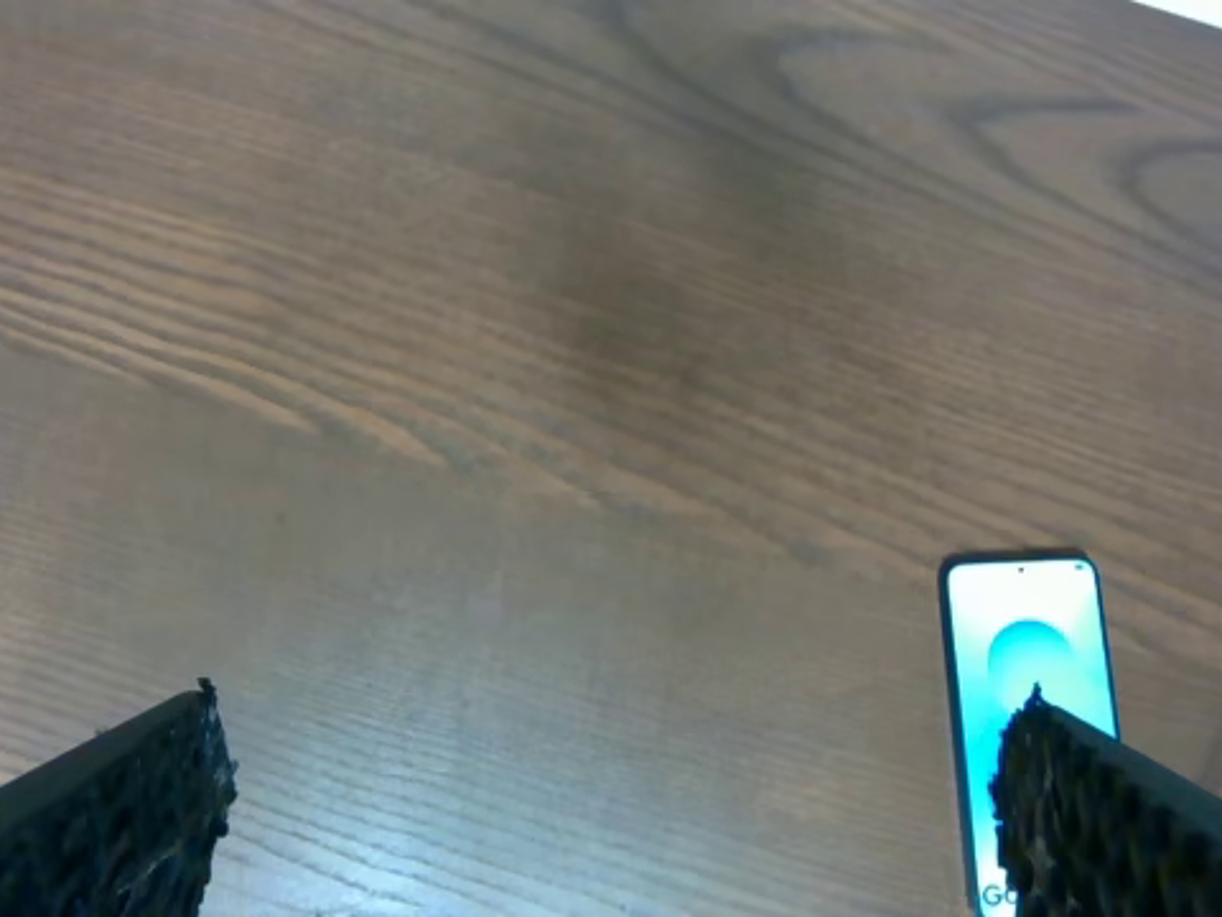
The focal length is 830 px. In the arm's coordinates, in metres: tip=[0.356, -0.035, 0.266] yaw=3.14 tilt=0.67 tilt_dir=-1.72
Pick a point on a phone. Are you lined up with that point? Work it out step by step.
Phone: at (1019, 650)
Spot straight below the gripper: (546, 663)
Error right in the image ≈ 0.214 m
Error up in the image ≈ 0.006 m
Image right, in the arm's axes = (cos(yaw), sin(yaw)) = (cos(3.14), sin(3.14)) = (-1.000, 0.002)
Image up, in the arm's axes = (-sin(yaw), cos(yaw)) = (-0.002, -1.000)
Move = error right × image right + error up × image up = 0.214 × (-1.000, 0.002) + 0.006 × (-0.002, -1.000) = (-0.214, -0.006) m
Goal = tip + move = (0.356, -0.035) + (-0.214, -0.006) = (0.142, -0.041) m
Distance to move = √((-0.214)² + (-0.006)²) = 0.214 m
Lined up (within 0.02 m)? 0.214 ≥ 0.02, so no
